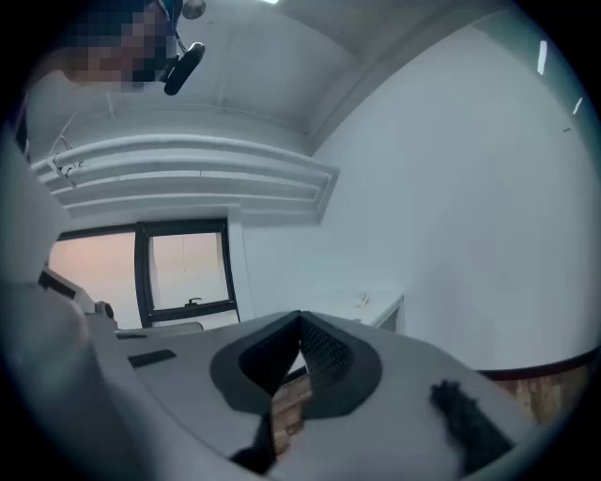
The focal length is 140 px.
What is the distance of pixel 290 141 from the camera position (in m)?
1.723

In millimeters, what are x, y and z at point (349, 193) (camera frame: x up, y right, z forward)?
(454, 464, 1299)

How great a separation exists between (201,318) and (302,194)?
1.754m

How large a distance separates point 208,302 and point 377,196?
1.796 m

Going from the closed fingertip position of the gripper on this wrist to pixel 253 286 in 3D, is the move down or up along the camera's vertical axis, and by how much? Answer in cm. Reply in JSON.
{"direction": "down", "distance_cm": 35.0}

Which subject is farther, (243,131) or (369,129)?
(243,131)

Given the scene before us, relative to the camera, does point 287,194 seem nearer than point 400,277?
No

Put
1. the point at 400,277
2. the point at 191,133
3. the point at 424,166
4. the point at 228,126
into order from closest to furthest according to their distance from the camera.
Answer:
the point at 424,166, the point at 400,277, the point at 191,133, the point at 228,126

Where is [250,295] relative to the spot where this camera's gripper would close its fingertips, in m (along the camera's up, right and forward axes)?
(-0.415, -0.427, 1.000)

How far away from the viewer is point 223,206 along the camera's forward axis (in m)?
1.160

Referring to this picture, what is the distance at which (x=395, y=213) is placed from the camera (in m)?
0.944

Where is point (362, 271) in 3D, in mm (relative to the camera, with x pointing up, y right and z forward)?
(-289, 555, 1237)

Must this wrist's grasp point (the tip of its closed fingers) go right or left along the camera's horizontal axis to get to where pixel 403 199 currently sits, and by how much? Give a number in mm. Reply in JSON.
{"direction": "right", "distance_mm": 743}

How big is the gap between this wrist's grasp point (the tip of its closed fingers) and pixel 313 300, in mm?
1360

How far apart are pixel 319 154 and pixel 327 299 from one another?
1653 mm

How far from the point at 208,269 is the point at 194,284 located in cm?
20.5

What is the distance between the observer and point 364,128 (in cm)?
104.1

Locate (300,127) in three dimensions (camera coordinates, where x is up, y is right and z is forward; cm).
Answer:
(175.8, -3.0, 187.2)

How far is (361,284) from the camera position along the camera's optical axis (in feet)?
4.088

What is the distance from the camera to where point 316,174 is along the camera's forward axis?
144.8 cm

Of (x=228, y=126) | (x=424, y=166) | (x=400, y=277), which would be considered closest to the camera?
(x=424, y=166)

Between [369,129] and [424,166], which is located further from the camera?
[369,129]

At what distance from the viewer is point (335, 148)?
137.2 cm

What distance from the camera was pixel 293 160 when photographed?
1.110 meters

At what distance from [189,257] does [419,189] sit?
6.621ft

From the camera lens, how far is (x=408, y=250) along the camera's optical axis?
0.883 m

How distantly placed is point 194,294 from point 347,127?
7.438 ft
